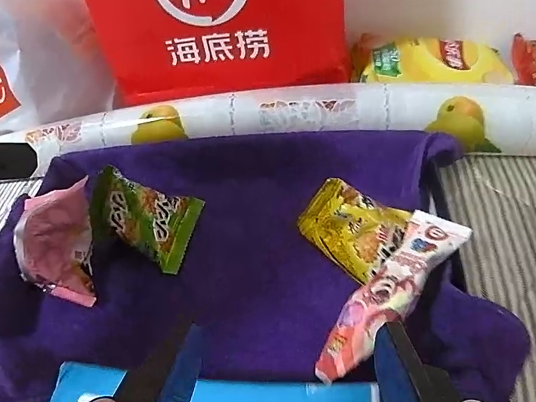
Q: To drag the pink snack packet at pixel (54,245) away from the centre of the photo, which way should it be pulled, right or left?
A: Left.
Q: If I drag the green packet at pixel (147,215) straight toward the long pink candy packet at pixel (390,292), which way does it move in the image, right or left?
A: Right.
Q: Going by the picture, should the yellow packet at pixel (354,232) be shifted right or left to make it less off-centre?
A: Left.
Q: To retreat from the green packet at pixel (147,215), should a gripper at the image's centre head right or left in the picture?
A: Right.
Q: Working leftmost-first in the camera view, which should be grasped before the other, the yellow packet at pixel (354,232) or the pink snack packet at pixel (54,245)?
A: The pink snack packet.
